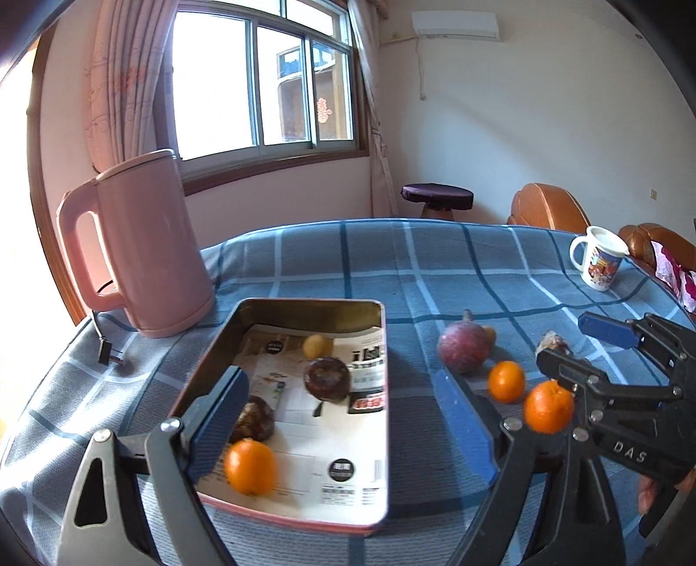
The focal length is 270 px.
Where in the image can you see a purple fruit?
(462,347)

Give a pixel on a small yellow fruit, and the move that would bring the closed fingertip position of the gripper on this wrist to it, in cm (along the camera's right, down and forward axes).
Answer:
(317, 346), offset (-2.0, 0.9, 10.8)

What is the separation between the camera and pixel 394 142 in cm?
221.4

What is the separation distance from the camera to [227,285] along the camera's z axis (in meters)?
0.388

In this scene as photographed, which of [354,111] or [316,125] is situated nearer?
[316,125]

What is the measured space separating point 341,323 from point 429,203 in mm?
1938

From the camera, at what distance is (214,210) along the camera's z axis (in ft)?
3.449

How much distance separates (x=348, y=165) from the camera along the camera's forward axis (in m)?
1.903

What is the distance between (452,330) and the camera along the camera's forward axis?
21.3 centimetres

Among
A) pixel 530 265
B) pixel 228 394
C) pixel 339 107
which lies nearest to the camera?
pixel 228 394

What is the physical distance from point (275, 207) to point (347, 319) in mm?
1277

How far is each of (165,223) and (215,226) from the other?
0.924 meters

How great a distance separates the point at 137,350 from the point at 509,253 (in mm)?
585

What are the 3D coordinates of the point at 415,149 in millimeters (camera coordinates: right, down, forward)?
(706, -1405, 2164)

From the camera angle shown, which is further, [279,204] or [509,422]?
[279,204]

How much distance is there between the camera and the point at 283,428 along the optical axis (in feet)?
0.617

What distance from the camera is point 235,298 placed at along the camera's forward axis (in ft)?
1.190

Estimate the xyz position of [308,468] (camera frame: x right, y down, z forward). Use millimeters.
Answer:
(-23, 121, 160)

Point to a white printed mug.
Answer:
(602, 257)

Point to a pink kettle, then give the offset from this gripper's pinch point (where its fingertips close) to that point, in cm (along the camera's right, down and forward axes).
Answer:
[139, 248], offset (-23.4, -9.3, 11.2)

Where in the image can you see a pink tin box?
[380,348]

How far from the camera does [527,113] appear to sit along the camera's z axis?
4.707 feet
